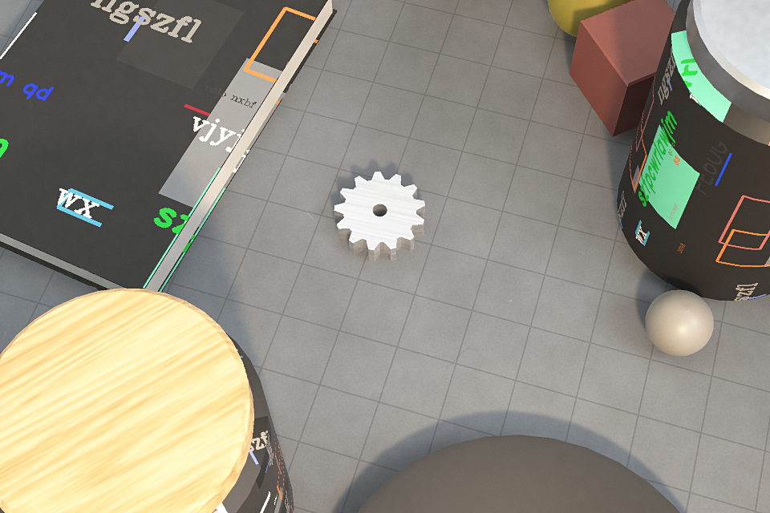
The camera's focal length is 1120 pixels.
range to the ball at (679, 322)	44.9 centimetres
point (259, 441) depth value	34.7 centimetres
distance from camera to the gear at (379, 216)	49.1 centimetres
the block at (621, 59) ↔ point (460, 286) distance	12.2 centimetres
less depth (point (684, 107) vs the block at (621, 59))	Point (684, 107)
